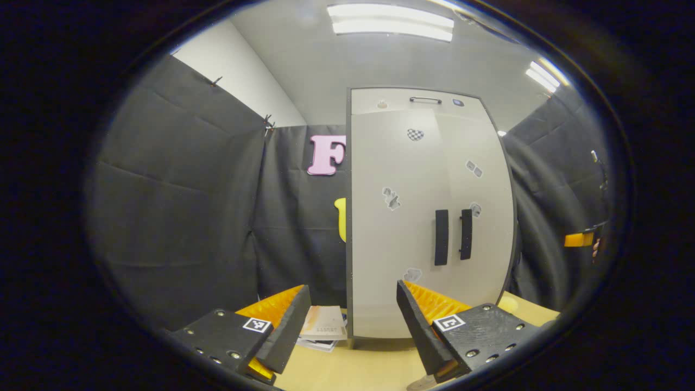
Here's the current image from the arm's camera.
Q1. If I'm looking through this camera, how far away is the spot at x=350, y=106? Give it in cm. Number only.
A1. 55.7

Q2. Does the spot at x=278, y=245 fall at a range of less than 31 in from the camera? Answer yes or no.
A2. no

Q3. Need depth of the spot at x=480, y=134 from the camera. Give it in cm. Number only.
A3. 44.8

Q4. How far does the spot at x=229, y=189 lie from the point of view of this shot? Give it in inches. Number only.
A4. 32.7

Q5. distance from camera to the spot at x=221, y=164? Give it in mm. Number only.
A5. 778

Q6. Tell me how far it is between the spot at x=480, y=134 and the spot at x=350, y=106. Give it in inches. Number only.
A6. 19.7

